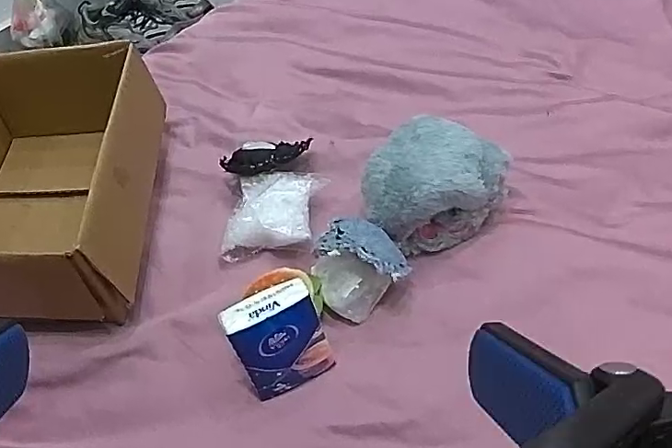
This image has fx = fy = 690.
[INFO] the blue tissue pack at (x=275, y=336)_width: 5.0 cm.
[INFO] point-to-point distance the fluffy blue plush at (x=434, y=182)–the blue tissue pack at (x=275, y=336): 13.9 cm.
